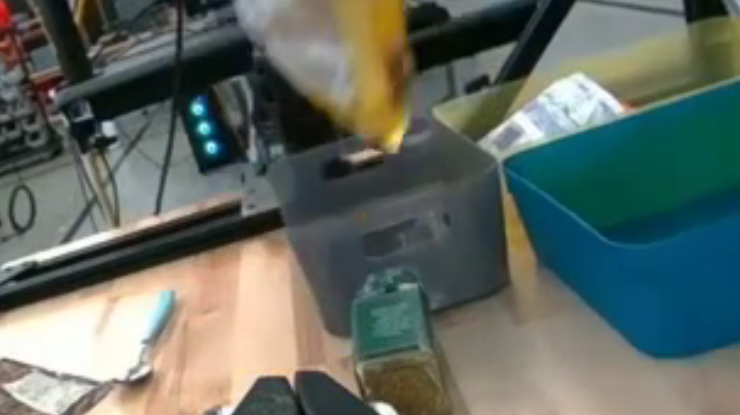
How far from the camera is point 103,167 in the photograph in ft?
4.282

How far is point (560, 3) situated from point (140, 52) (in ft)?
2.530

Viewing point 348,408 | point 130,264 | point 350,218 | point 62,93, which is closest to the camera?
point 348,408

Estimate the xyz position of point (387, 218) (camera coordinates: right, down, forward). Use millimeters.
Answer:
(8, 7, 511)

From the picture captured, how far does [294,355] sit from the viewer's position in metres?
0.508

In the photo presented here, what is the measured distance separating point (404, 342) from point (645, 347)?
119mm

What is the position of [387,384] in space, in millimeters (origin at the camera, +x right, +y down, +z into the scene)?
(7, 88, 395)

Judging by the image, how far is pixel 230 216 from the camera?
2.585 ft

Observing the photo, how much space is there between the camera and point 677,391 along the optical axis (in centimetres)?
38.5

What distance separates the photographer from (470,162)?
58.1cm

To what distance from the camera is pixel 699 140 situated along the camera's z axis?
0.567 metres

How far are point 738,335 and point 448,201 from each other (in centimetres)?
17.6

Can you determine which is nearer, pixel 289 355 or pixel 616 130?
pixel 289 355

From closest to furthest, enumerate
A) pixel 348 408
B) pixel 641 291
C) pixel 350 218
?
pixel 348 408
pixel 641 291
pixel 350 218

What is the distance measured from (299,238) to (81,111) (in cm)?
80.7

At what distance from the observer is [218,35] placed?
121.6 cm

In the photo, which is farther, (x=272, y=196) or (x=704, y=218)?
(x=272, y=196)

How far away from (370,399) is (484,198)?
0.171 m

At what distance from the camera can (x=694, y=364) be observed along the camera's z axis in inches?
15.77

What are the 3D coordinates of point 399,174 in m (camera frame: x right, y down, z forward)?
(0.022, -0.027, 0.699)

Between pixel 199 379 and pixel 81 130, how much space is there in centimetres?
82.1

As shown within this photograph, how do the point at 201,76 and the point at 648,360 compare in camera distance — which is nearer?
the point at 648,360

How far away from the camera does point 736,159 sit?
0.574 metres
